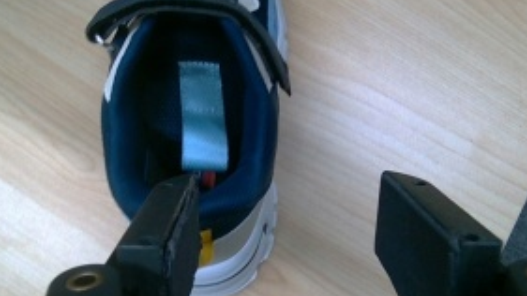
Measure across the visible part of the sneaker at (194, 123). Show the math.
True size ≈ 7.1 cm
Opposite edges: (102, 123), (276, 123)
Size in pixels = 276 - 102 = 174 px
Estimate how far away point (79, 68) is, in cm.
25.3
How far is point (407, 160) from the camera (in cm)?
24.7
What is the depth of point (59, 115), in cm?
24.7
